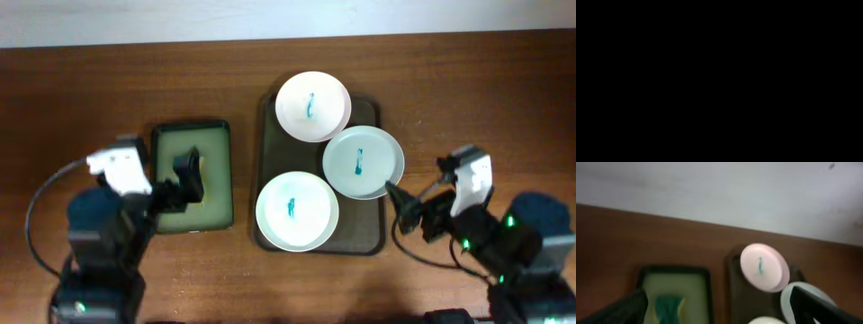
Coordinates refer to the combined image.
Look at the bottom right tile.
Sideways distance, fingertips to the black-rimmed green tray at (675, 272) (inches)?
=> My estimate is 5.2 in left.
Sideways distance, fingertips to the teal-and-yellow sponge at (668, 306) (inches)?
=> My estimate is 4.8 in left.
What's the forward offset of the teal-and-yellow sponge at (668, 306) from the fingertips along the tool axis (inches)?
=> About 6.8 in, forward only.
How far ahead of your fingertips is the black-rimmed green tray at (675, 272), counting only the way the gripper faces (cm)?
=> Looks like 28.2 cm.
